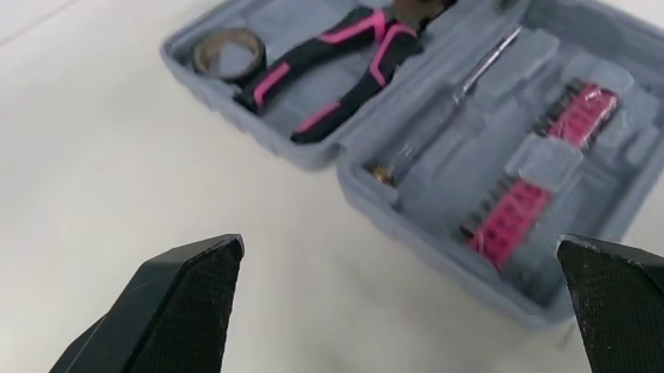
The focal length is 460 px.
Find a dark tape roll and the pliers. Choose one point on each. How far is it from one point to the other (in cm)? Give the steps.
Dark tape roll: at (246, 39), depth ≈ 26.3 cm
Pliers: at (396, 25), depth ≈ 25.9 cm
Gap across the image ≈ 8.7 cm
Depth gap = 26.3 − 25.9 = 0.4 cm
Distance = √(gap across the image² + depth gap²) = √(8.7² + 0.4²) = 8.7 cm
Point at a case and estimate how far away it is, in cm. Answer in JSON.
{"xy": [661, 75], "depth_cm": 24.8}
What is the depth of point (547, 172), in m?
0.210
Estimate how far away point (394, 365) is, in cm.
17.6
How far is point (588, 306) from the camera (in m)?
0.090
